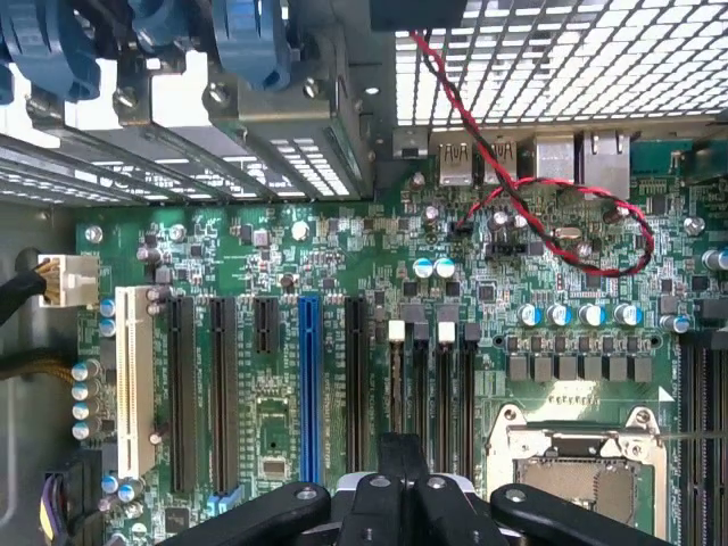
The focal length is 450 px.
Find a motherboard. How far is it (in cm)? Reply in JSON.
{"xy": [262, 338], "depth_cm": 19.8}
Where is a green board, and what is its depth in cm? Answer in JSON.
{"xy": [360, 247], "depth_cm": 20.3}
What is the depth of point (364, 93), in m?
0.131
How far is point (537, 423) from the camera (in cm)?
19.7
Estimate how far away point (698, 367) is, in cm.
18.7
